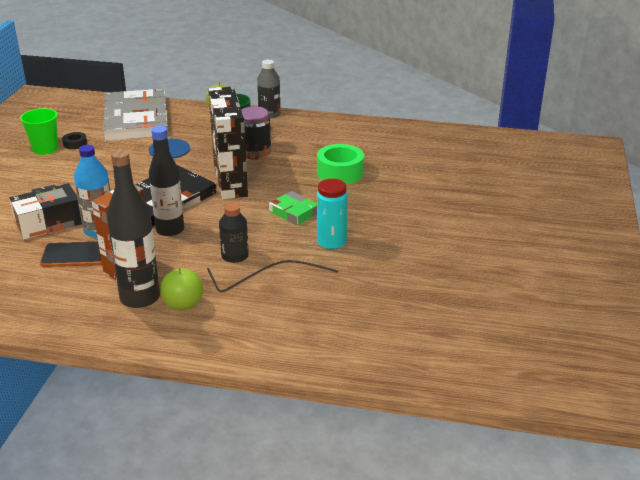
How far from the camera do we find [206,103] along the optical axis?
236.5 cm

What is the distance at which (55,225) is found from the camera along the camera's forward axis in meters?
1.827

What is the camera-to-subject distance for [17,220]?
1.805 m

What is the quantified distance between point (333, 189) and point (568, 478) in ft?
4.198

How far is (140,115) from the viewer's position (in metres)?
2.234

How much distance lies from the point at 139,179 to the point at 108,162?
0.120 metres

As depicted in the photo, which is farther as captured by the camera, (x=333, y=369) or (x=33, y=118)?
(x=33, y=118)

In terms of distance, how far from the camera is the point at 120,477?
247.6 centimetres

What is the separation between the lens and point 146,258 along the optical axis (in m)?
1.571

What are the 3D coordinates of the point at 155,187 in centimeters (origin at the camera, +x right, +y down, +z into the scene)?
(-33.0, -10.5, 175.9)

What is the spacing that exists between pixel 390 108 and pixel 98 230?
9.994ft

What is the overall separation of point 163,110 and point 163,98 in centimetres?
7.5

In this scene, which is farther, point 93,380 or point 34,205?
point 93,380

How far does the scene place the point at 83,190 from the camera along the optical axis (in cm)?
175.5

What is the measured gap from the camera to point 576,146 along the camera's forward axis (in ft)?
7.077

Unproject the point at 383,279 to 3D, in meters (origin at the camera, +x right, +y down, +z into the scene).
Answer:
(0.123, 0.076, 1.692)

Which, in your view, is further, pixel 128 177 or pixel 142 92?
pixel 142 92
